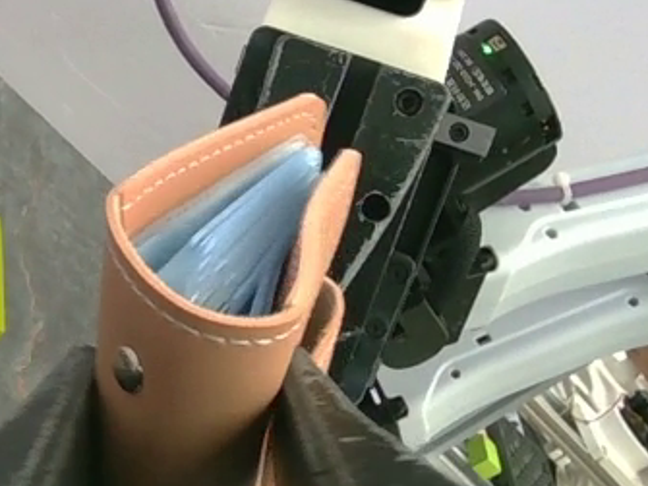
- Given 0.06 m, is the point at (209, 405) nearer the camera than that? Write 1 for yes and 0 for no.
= 0
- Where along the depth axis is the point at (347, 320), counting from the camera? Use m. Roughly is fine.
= 0.25
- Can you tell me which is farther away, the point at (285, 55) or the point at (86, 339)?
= point at (86, 339)
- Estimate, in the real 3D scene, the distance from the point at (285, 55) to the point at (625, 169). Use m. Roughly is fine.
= 0.26
